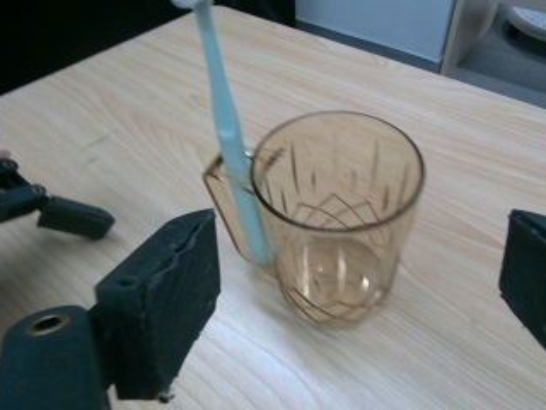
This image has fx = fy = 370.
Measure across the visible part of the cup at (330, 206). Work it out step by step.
Actual span ≈ 10.5 cm
Edges: (287, 121), (378, 299)
Apparent span = √((378 − 287)² + (299 − 121)²) = 200 px
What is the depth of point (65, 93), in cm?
39.1
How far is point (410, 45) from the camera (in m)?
1.520
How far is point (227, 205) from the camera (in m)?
0.201
